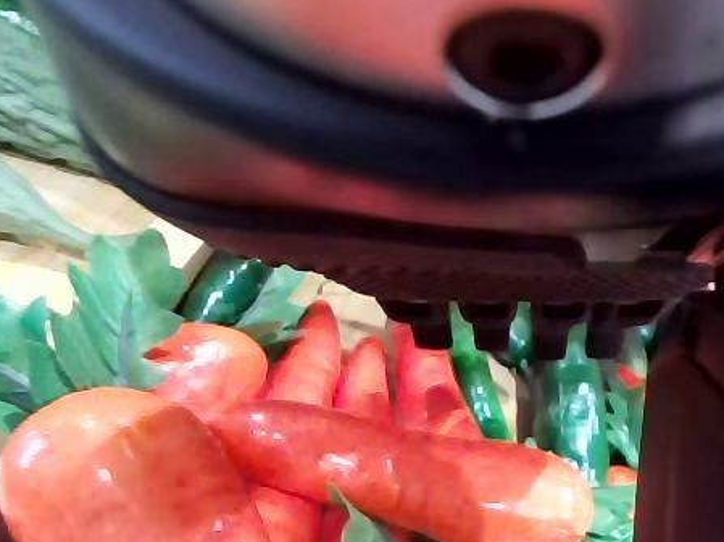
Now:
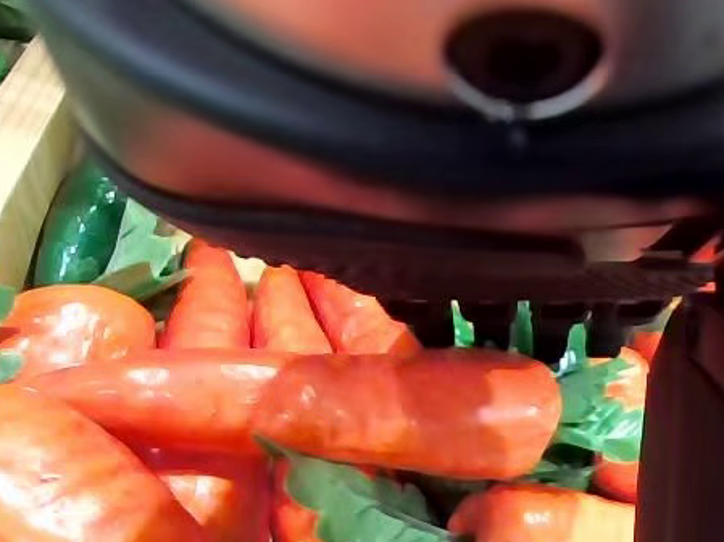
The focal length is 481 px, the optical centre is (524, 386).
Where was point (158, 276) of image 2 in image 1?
[280, 331]
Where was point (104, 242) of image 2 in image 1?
[245, 294]
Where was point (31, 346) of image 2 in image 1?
[177, 368]
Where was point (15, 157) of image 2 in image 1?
hidden
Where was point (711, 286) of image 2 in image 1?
on the gripper
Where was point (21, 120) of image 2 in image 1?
hidden
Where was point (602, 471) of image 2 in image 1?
out of view
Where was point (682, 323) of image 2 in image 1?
on the gripper
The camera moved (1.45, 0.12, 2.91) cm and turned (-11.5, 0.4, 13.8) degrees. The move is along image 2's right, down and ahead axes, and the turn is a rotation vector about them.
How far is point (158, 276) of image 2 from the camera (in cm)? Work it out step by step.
Match in image 1: (280, 331)
Lens distortion: small
Corrected for the turn = (280, 331) rotated by (11.5, -0.4, -13.8) degrees = (250, 294)
Shift in x = 250 − 158 = 92 px
Pixels from centre = 250 − 524 = -274 px
Depth = (focal length × move right − pixels from centre × move ahead) / shift = (481 × 1.45 − (-274) × 2.91) / 92 = (697.45 − (-797.34)) / 92 = 1494.79 / 92 = 16.2 cm
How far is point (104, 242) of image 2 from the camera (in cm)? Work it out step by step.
Match in image 1: (245, 294)
Lens distortion: small
Corrected for the turn = (245, 294) rotated by (11.5, -0.4, -13.8) degrees = (201, 264)
Shift in x = 201 − 104 = 97 px
Pixels from centre = 201 − 524 = -323 px
Depth = (focal length × move right − pixels from centre × move ahead) / shift = (481 × 1.45 − (-323) × 2.91) / 97 = (697.45 − (-939.93)) / 97 = 1637.38 / 97 = 16.9 cm
